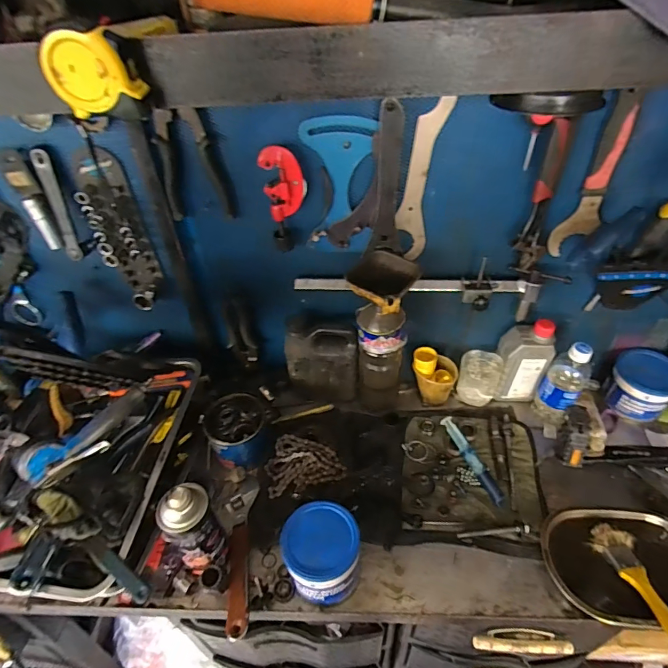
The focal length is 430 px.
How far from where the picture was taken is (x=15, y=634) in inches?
29.33

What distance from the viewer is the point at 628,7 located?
0.968ft

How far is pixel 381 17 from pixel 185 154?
0.37 m

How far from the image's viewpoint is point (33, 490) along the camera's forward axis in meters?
0.61

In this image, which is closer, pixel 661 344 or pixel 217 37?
pixel 217 37

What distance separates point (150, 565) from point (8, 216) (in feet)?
1.65

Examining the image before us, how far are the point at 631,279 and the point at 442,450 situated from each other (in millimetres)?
398

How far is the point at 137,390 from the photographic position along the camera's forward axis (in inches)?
27.24

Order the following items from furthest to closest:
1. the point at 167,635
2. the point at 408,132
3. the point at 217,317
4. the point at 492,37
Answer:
1. the point at 167,635
2. the point at 217,317
3. the point at 408,132
4. the point at 492,37

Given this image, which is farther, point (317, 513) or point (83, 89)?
point (317, 513)

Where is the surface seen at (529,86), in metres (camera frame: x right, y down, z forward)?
(0.148, -0.188, 0.325)

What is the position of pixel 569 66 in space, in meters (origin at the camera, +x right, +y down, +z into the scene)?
(0.175, -0.199, 0.319)

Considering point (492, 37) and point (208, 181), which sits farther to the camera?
point (208, 181)

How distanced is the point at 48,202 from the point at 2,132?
9.9 centimetres

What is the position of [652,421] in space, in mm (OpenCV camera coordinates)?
(585, 160, 787)

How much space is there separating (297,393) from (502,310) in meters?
0.41

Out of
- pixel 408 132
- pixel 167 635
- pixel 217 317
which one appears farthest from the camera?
pixel 167 635

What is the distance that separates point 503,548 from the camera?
2.052ft

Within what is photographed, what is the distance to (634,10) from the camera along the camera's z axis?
0.29 m

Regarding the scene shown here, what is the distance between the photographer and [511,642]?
2.069ft

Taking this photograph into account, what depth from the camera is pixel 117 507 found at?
23.59 inches

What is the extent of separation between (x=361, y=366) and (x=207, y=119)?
17.69 inches

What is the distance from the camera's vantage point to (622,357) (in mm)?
781
